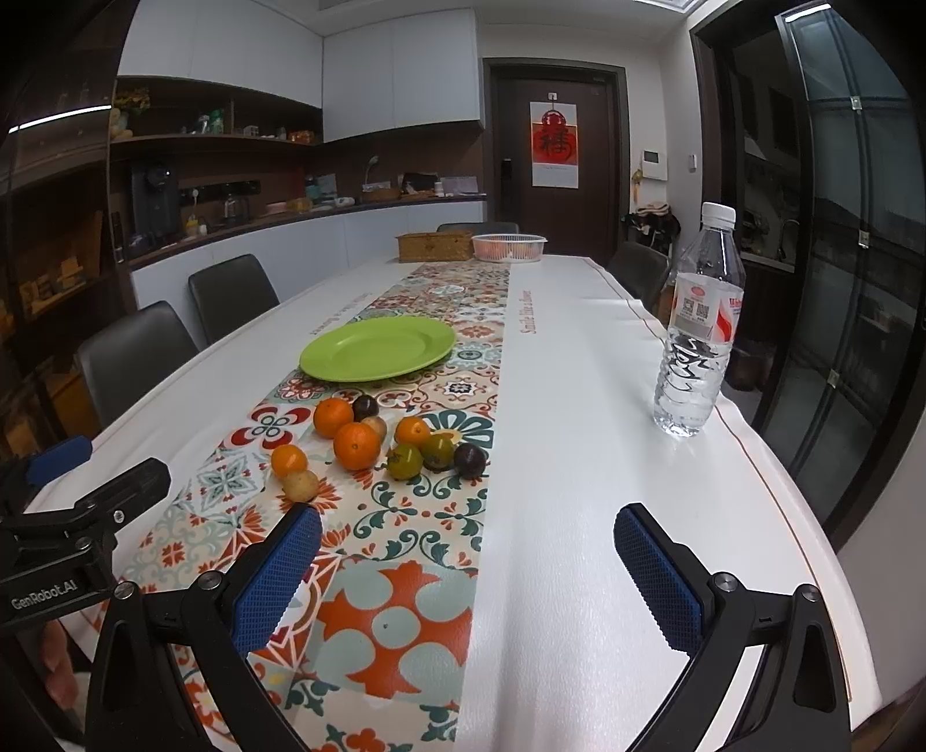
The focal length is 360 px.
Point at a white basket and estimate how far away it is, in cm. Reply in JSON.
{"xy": [503, 249], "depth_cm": 112.1}
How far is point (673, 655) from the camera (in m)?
0.14
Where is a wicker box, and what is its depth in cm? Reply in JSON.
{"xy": [416, 246], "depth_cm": 117.3}
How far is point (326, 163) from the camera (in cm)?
203.9
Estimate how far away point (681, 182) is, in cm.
163.3
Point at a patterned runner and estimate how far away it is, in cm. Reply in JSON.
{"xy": [362, 664], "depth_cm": 15.0}
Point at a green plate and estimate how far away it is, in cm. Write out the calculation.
Position in the image: (374, 348)
Edges: (299, 360), (455, 337)
Span in pixels = √((455 - 299)² + (360 - 337)²) = 158 px
Real span ≈ 21.9 cm
Distance from the camera = focal length × real span / span in pixels = 360 × 21.9 / 158 = 49.9 cm
